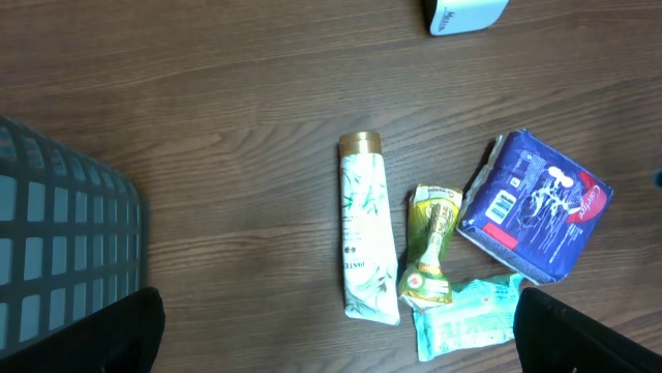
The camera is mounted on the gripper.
The distance from the camera to the surface at (256,190) exceeds that to the surface at (154,340) by thirteen inches.
The distance from the camera to the surface at (540,286) exceeds that to the surface at (20,124) by seven inches.
The distance from the camera to the surface at (477,135) exceeds that to the surface at (87,265) by six inches.
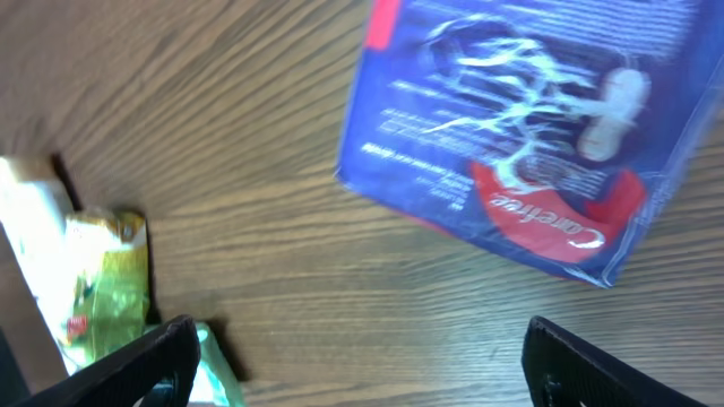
The distance from the camera to the surface at (20,335) exceeds that to the surface at (716,204) by twelve inches.
The distance from the camera to the surface at (393,314) exceeds that to the surface at (632,320) by two inches.
The distance from the camera to the surface at (308,346) exceeds that to the surface at (441,304) by two inches.
